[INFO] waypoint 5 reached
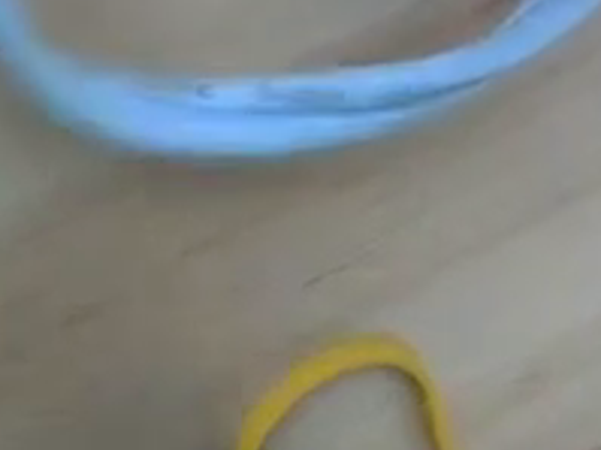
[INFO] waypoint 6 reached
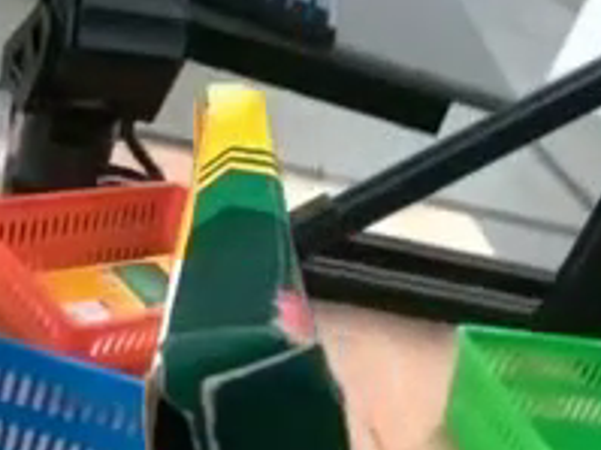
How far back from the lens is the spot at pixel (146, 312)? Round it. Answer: 47 cm
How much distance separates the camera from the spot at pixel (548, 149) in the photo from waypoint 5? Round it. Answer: 11 cm
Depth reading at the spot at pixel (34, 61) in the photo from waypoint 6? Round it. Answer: 53 cm
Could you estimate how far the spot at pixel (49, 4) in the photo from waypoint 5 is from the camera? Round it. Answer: 8 cm
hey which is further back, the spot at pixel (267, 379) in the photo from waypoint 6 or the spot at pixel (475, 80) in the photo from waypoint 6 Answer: The spot at pixel (475, 80) in the photo from waypoint 6
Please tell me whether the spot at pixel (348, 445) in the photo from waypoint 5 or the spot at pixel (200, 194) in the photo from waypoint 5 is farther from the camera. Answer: The spot at pixel (348, 445) in the photo from waypoint 5
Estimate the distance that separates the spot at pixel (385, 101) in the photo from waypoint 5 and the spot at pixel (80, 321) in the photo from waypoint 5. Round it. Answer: 4 cm
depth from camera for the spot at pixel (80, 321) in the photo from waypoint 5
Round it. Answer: 9 cm
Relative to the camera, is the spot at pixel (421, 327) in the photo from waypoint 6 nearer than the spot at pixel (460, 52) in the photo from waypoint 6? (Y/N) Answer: Y
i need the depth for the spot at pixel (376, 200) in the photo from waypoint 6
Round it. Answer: 62 cm
